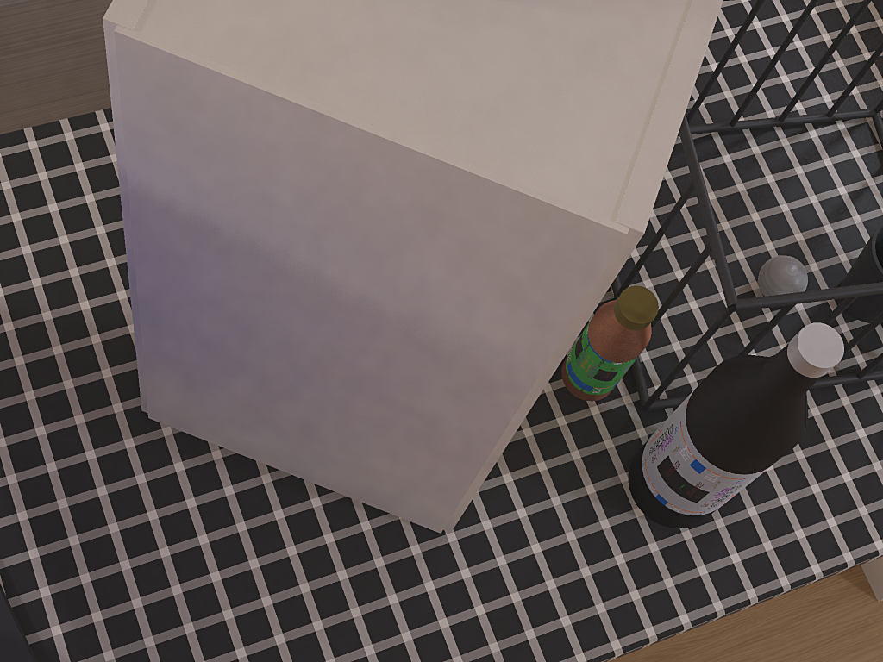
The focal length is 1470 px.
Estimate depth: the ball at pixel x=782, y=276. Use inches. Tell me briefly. 48.0 inches.
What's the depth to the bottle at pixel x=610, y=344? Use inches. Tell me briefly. Depth: 43.0 inches.
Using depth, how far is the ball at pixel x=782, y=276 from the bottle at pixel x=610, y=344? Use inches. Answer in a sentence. It comes to 8.2 inches.
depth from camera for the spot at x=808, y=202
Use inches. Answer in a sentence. It's about 51.0 inches away.
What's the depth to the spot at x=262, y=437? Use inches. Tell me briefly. Somewhere near 42.3 inches.
